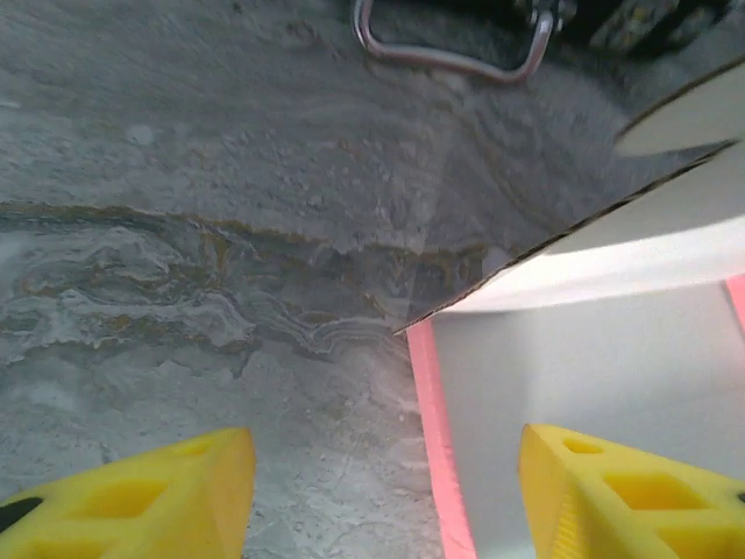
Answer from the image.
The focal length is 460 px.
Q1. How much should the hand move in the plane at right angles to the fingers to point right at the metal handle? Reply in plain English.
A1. About 0.8 cm to the right and 7.6 cm up.

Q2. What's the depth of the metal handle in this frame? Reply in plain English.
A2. I'd estimate 23.5 cm.

